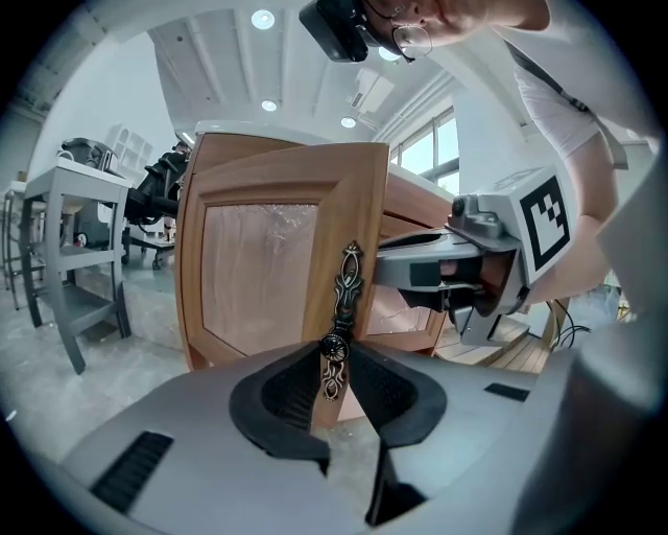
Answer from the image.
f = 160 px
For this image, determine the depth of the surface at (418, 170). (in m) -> 4.123 meters.
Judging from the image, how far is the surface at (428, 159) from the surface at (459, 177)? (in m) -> 1.791 meters.
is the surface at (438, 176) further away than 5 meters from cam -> No.
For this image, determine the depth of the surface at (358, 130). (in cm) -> 568.9 centimeters.
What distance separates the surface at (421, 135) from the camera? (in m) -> 3.912 meters.
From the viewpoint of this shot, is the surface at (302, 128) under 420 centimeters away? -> No.
